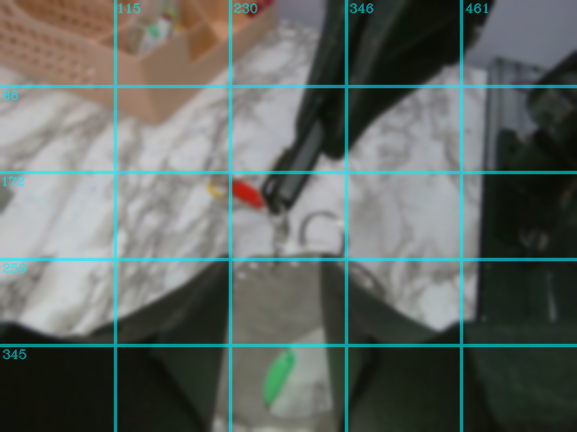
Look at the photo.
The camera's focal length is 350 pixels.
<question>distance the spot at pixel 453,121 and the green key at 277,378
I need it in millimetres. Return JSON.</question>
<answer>{"result_mm": 418}</answer>
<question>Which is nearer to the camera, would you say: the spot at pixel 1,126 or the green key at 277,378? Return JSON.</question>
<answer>{"result": "green key at 277,378"}</answer>
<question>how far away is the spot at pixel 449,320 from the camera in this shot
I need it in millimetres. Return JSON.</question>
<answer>{"result_mm": 311}</answer>
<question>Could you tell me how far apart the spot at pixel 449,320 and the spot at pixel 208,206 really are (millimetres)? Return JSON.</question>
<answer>{"result_mm": 255}</answer>
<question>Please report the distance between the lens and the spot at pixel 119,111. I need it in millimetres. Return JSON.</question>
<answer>{"result_mm": 446}</answer>
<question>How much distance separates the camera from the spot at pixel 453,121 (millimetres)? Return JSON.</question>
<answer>{"result_mm": 492}</answer>
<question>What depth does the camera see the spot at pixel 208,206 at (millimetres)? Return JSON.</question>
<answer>{"result_mm": 366}</answer>
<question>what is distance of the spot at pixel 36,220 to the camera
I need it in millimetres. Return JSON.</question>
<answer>{"result_mm": 339}</answer>
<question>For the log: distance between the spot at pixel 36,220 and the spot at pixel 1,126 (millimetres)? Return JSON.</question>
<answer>{"result_mm": 167}</answer>
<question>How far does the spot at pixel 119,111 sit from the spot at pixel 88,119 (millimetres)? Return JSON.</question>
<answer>{"result_mm": 37}</answer>
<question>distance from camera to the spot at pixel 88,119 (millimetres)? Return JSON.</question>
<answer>{"result_mm": 434}</answer>
